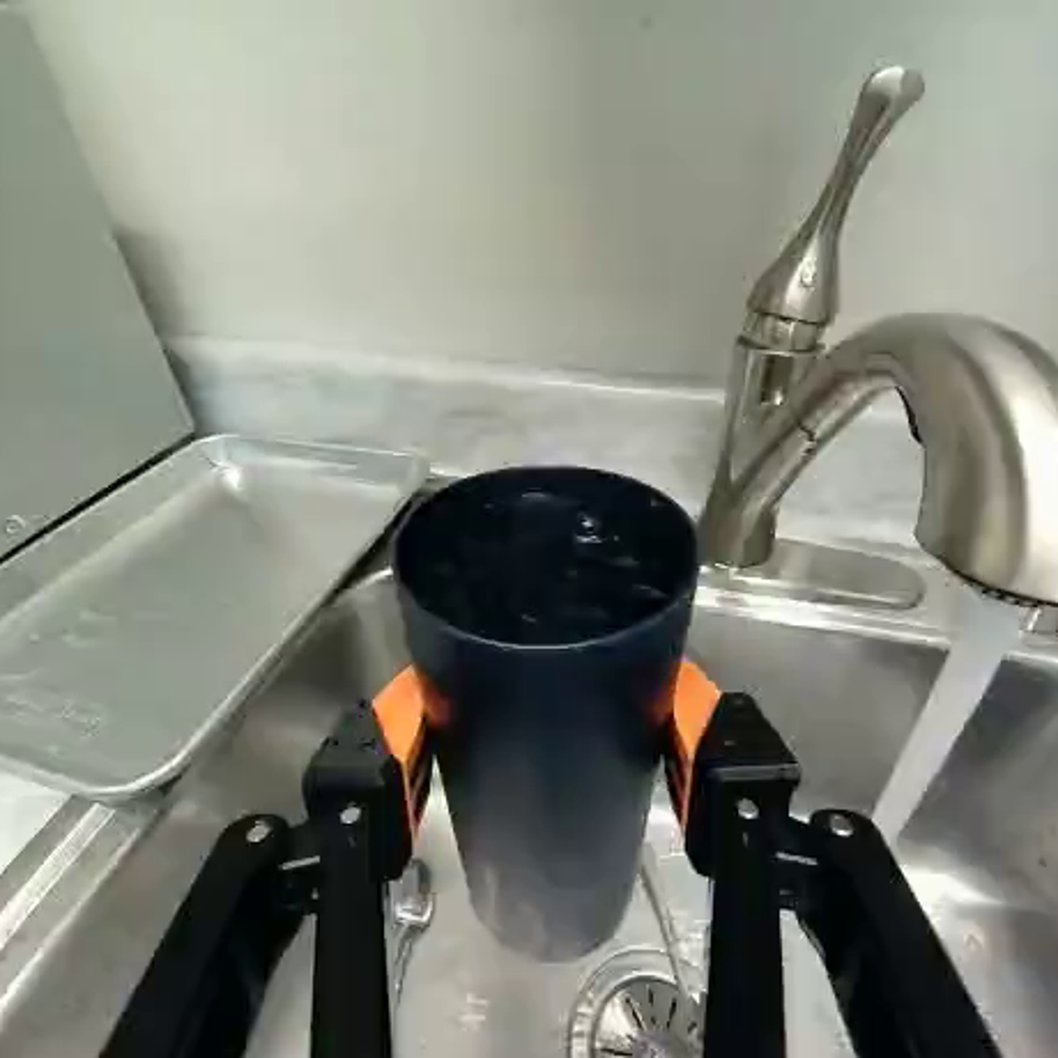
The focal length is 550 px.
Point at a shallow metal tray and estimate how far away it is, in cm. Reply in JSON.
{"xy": [86, 665], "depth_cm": 33.8}
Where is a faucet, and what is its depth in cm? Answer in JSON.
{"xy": [1036, 511], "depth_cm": 13.2}
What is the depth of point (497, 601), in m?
0.156
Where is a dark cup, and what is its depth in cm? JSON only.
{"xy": [546, 576], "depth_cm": 15.7}
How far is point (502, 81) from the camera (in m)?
0.347
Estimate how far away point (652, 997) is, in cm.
38.8
